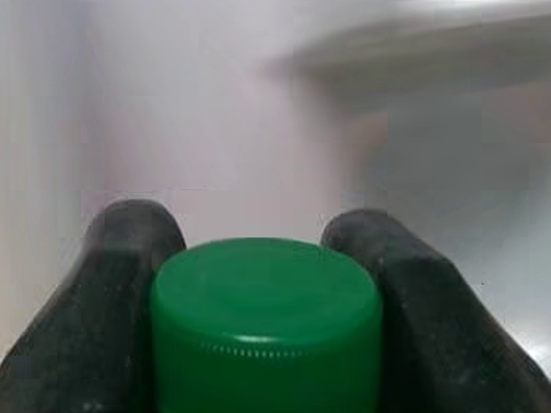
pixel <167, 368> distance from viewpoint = 6.3 centimetres
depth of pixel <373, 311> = 6.6 centimetres
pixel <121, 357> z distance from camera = 5.7 centimetres
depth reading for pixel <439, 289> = 7.0 centimetres
